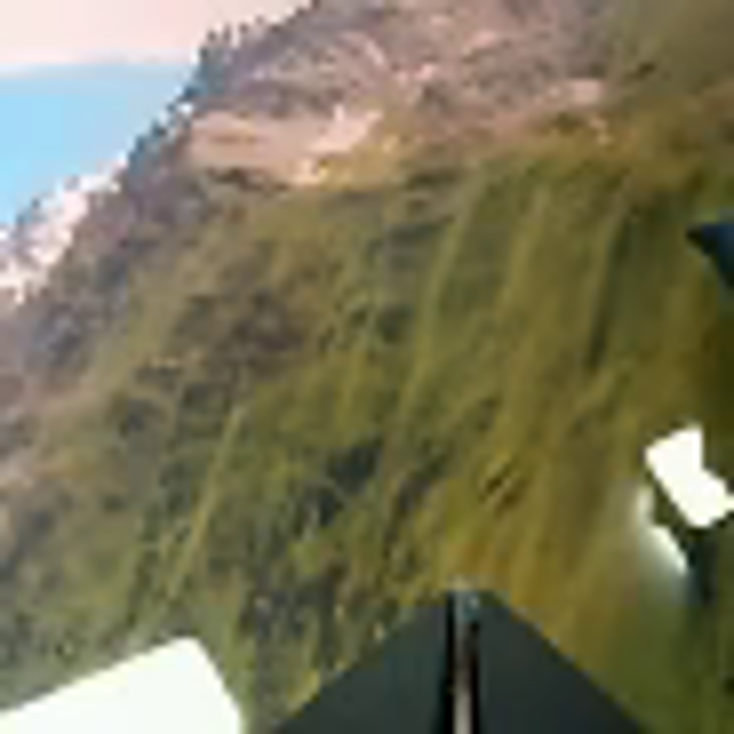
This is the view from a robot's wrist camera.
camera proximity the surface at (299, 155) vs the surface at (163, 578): surface at (163, 578)
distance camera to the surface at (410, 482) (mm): 735
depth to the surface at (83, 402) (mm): 694
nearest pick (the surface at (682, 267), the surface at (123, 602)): surface at (123, 602)
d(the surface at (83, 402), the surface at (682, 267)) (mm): 301
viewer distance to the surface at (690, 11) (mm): 964
